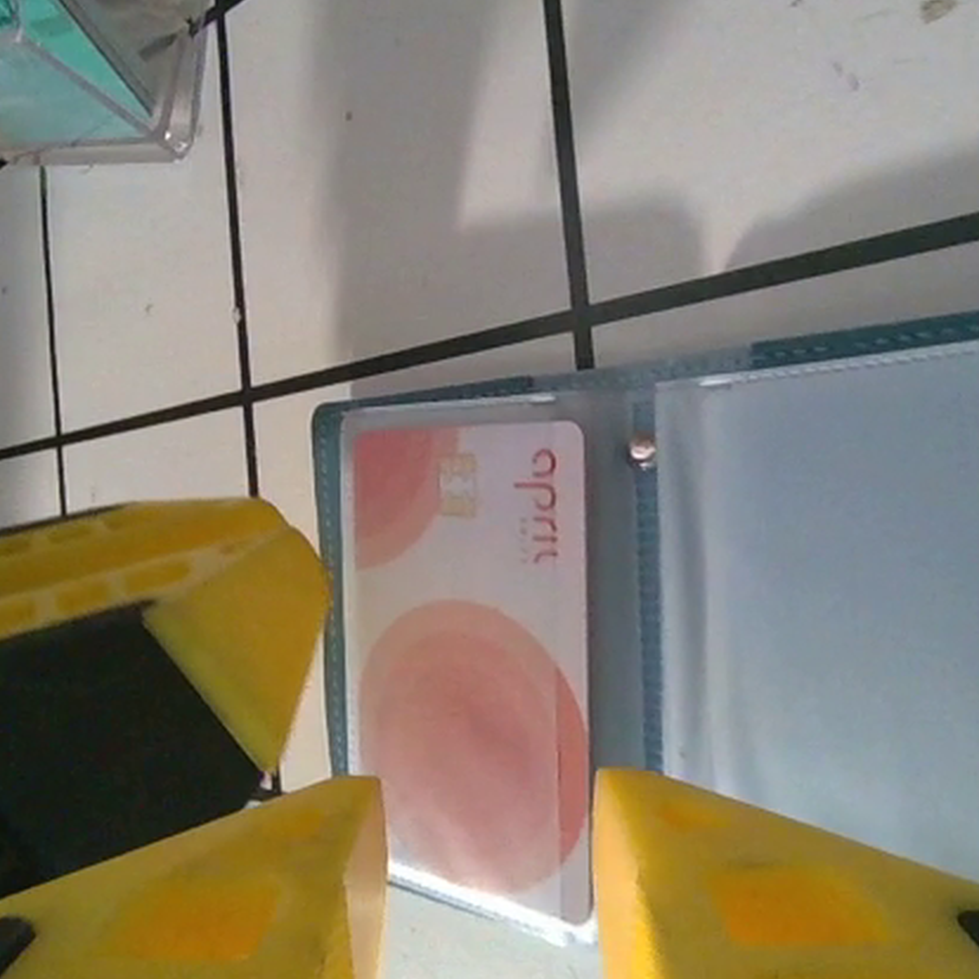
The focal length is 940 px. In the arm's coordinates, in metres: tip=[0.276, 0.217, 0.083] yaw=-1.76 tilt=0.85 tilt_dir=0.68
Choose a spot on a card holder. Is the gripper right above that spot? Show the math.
Card holder: pixel (880, 613)
Spot straight below the gripper: (782, 704)
Offset right in the picture: about 0.015 m
Offset up in the picture: about 0.015 m
Picture right, in the arm's axes = (cos(yaw), sin(yaw)) = (cos(-1.76), sin(-1.76)) = (-0.188, -0.982)
Picture up, in the arm's axes = (-sin(yaw), cos(yaw)) = (0.982, -0.188)
Move = offset right * picture right + offset up * picture up = 0.015 * (-0.188, -0.982) + 0.015 * (0.982, -0.188) = (0.012, -0.018) m
Target = tip + move = (0.276, 0.217) + (0.012, -0.018) = (0.288, 0.199) m
Length of the move = sqrt(0.012^2 + (-0.018)^2) = 0.022 m
Lined up (within 0.02 m)? 0.022 >= 0.02, so no
